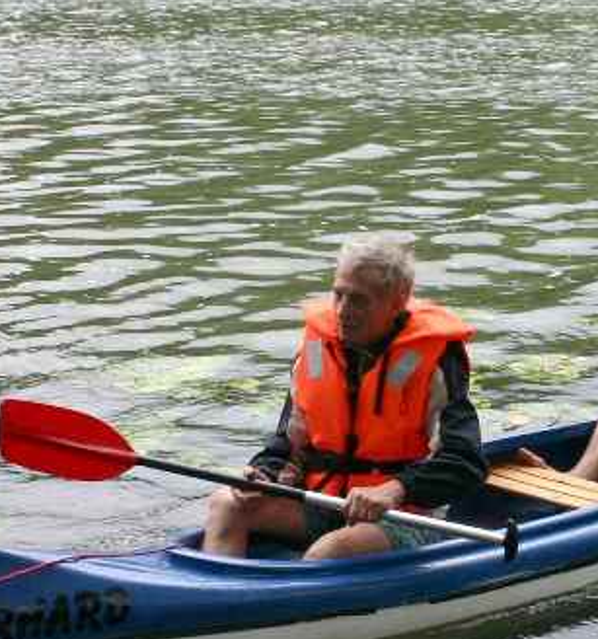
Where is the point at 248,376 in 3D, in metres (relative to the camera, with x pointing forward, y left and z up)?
(9.14, 0.24, -0.28)

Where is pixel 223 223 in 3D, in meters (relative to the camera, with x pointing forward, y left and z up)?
(12.83, 0.51, 0.65)

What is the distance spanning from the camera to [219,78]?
794 inches

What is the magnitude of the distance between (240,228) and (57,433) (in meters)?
6.40

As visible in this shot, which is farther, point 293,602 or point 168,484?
point 168,484

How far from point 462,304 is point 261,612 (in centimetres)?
483

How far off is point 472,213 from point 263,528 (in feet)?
23.0

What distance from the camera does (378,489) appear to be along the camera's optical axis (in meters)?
6.12

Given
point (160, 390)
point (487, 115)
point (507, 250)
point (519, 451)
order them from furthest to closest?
point (487, 115)
point (507, 250)
point (160, 390)
point (519, 451)

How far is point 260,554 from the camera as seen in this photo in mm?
6506

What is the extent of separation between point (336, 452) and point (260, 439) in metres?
1.87

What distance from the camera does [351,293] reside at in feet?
19.8

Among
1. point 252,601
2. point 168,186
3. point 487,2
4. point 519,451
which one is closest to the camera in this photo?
point 252,601

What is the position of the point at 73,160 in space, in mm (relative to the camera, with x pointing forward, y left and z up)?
(15080, 1758, 1236)

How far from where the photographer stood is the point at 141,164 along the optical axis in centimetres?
1500

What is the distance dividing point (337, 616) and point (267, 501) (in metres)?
0.52

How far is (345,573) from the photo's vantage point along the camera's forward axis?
20.1ft

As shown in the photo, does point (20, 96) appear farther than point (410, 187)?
Yes

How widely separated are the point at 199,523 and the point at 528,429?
1452 millimetres

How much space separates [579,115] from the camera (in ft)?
57.9

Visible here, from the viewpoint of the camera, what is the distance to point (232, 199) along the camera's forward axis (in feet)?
44.7

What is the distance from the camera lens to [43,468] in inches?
249

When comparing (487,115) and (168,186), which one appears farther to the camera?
(487,115)
